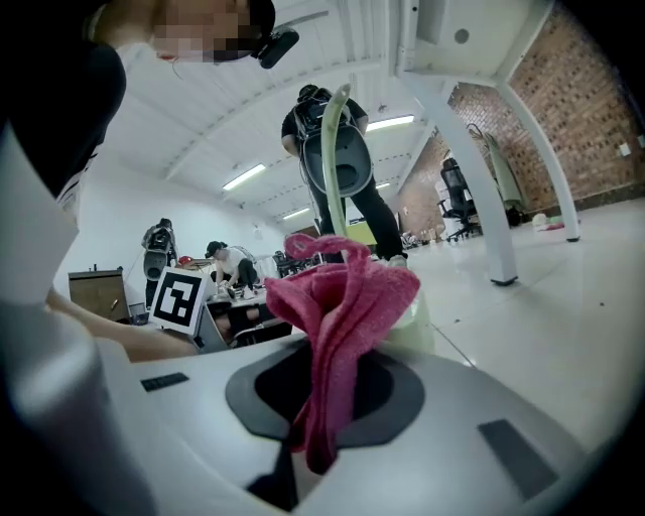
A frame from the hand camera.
Need depth of the brush handle @ x=331, y=140 from the camera.
In camera coordinates, the brush handle @ x=331, y=140 has a depth of 0.18 m.
Camera distance of the spot at pixel x=269, y=206?
Along the camera's viewing axis, the spot at pixel x=269, y=206 is 5.54 m out.
Who's farther from the camera here, the spot at pixel x=363, y=311 or the spot at pixel x=230, y=130?
When the spot at pixel x=363, y=311 and the spot at pixel x=230, y=130 are compared by camera distance, the farther is the spot at pixel x=230, y=130.
